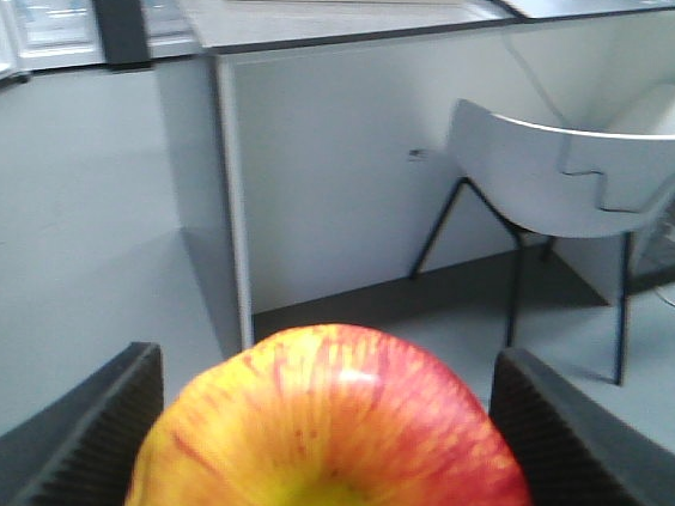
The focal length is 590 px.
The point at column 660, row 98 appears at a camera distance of 5 ft.
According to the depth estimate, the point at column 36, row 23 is 9 ft from the camera.
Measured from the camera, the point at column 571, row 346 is 6 ft away.
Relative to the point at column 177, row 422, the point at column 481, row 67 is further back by 4 ft.
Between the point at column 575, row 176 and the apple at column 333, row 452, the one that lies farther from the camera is the point at column 575, row 176.
